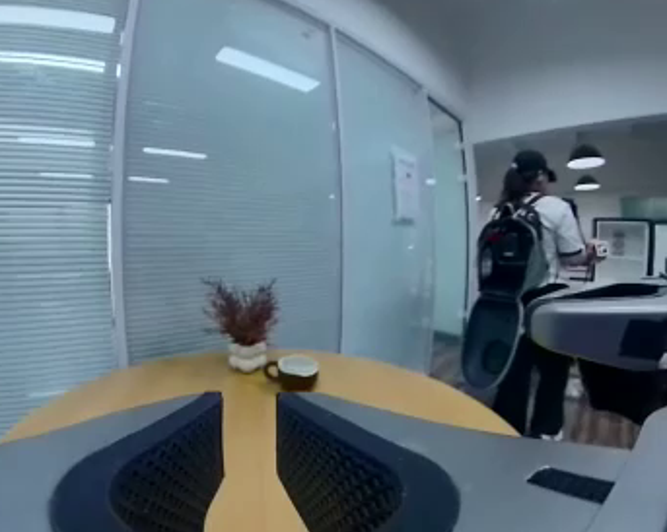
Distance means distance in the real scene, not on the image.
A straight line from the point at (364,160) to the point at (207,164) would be 37.2 inches long.
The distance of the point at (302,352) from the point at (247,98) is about 39.7 inches.
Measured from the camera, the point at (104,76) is 25.0 inches away.
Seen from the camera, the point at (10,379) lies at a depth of 19.5 inches.
